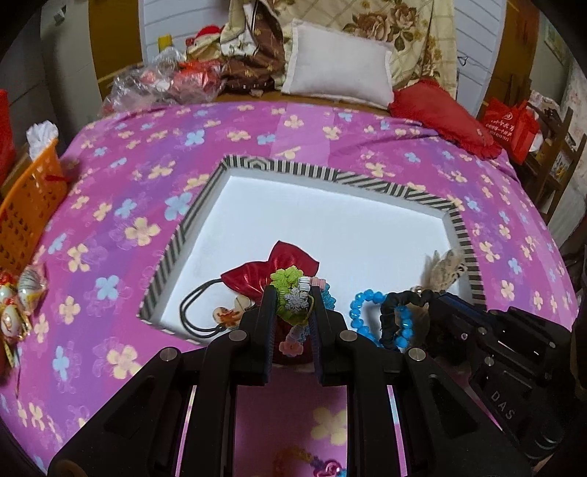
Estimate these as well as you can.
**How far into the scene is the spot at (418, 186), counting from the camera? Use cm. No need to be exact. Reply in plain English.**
The depth at the spot at (418, 186) is 33 centimeters.

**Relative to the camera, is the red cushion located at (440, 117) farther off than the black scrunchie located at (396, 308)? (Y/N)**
Y

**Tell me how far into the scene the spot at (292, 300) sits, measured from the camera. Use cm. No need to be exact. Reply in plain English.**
The depth of the spot at (292, 300) is 12 centimeters.

